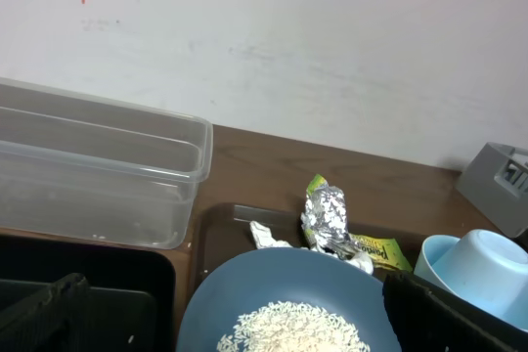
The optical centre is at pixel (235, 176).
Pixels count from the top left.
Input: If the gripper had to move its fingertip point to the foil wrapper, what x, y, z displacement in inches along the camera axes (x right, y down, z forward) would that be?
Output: 4.0, 0.6, 10.6
